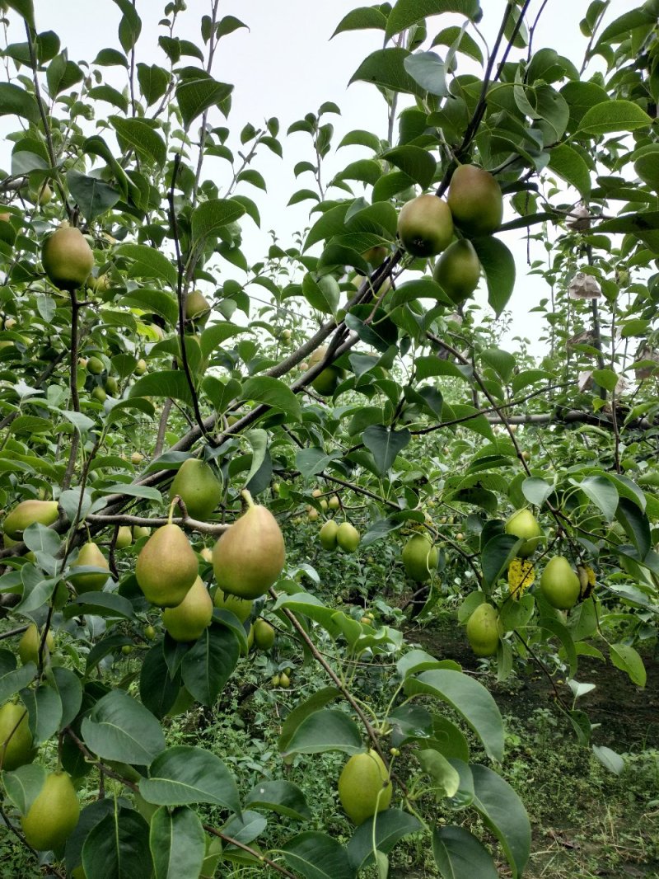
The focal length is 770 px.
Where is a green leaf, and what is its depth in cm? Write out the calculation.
Pixel: (465, 704)
Opposite edges: (423, 671), (502, 736)
Span in pixels = sqrt((502 - 423)^2 + (736 - 671)^2) = 102 px
Real span: about 9.4 cm
Depth = focal length * real span / span in pixels = 770 * 9.4 / 102 = 71.0 cm
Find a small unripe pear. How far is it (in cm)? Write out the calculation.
Pixel: (166, 567)
Opposite edges: (162, 607), (170, 524)
Span in pixels = sqrt((170 - 162)^2 + (607 - 524)^2) = 83 px
Real span: about 7.7 cm
Depth = focal length * real span / span in pixels = 770 * 7.7 / 83 = 71.4 cm
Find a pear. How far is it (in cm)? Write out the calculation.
Pixel: (250, 554)
Opposite edges: (238, 597), (264, 506)
Span in pixels = sqrt((264 - 238)^2 + (597 - 506)^2) = 95 px
Real span: about 8.7 cm
Depth = focal length * real span / span in pixels = 770 * 8.7 / 95 = 70.5 cm
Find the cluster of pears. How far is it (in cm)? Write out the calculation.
Pixel: (442, 223)
Opposite edges: (436, 280), (474, 166)
Span in pixels = sqrt((474 - 436)^2 + (280 - 166)^2) = 120 px
Real span: about 12.0 cm
Depth = focal length * real span / span in pixels = 770 * 12.0 / 120 = 77.0 cm
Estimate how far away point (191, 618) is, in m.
0.774
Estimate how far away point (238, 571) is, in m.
0.712
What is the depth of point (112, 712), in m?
0.784
